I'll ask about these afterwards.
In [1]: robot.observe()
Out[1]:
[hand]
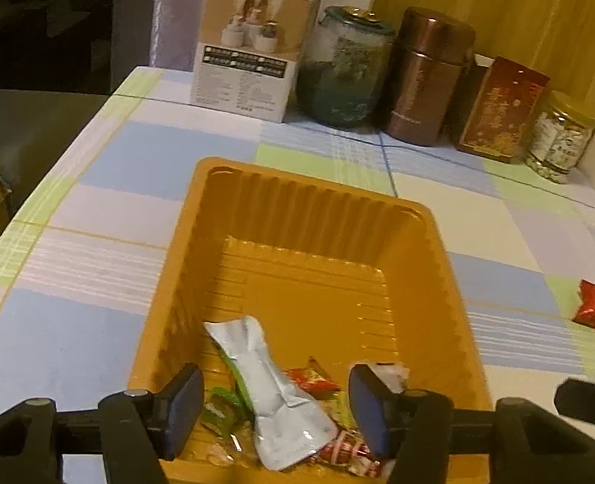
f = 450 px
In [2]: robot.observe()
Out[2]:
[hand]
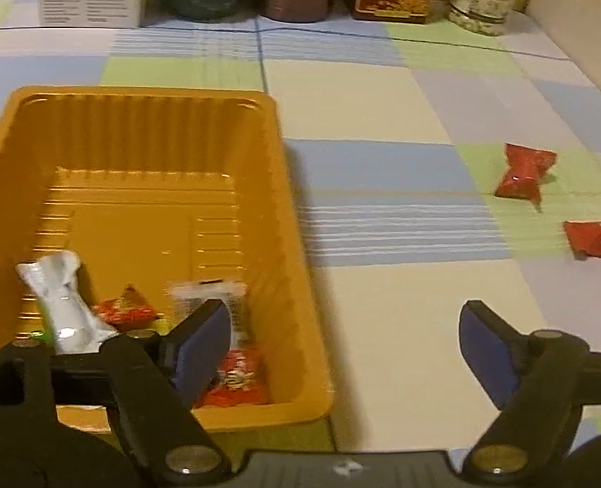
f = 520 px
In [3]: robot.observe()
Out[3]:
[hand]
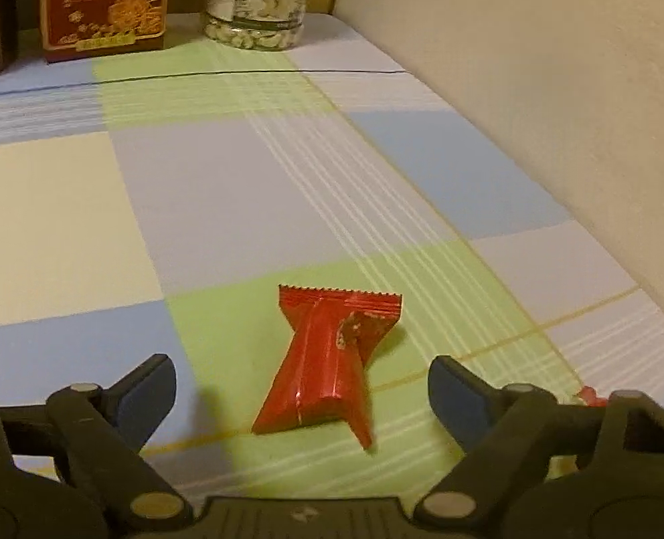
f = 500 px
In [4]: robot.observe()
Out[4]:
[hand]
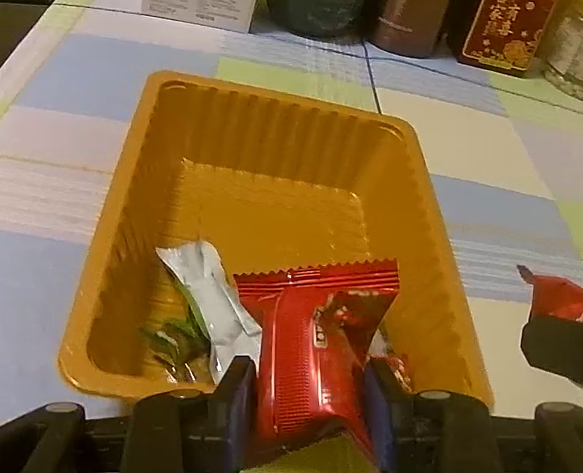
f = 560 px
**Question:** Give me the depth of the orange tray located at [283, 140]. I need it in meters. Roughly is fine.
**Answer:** 0.45

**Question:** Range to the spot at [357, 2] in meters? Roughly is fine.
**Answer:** 0.66

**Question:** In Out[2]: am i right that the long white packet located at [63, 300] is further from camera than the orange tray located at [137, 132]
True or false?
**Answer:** false

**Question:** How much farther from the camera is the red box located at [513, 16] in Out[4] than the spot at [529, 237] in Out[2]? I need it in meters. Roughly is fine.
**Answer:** 0.24

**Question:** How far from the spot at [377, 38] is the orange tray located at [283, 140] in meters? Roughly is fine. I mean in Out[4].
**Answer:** 0.32

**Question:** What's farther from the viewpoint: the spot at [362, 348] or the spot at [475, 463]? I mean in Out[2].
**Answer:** spot at [362, 348]

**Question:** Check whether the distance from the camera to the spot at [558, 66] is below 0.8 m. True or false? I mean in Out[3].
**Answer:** true

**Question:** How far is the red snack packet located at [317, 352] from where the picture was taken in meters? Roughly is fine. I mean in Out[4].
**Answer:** 0.15

